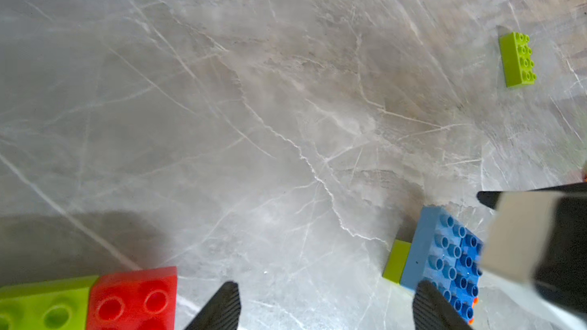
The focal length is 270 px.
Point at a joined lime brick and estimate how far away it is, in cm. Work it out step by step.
Pixel: (515, 51)
Endpoints: (513, 32), (522, 85)
Span in pixels = √((522 - 513)² + (85 - 32)²) = 54 px
Real span ≈ 6.6 cm
Distance = focal length × real span / span in pixels = 270 × 6.6 / 54 = 33.0 cm
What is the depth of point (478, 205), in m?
0.302
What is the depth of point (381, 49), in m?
0.257
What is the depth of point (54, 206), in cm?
13.6
